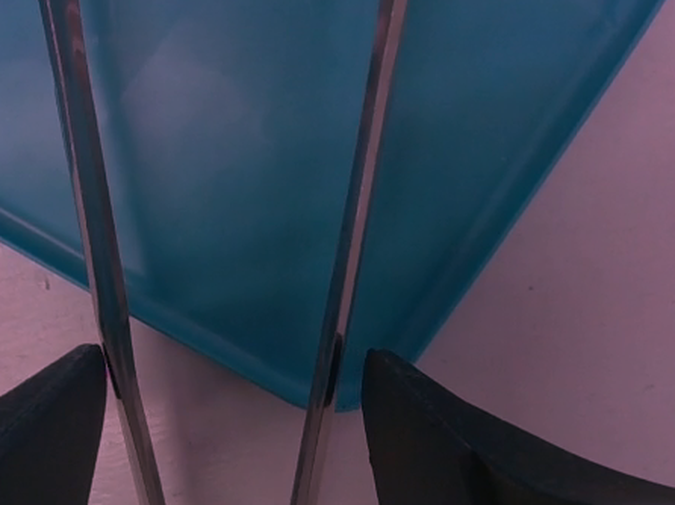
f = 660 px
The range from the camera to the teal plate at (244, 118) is 0.16 metres.
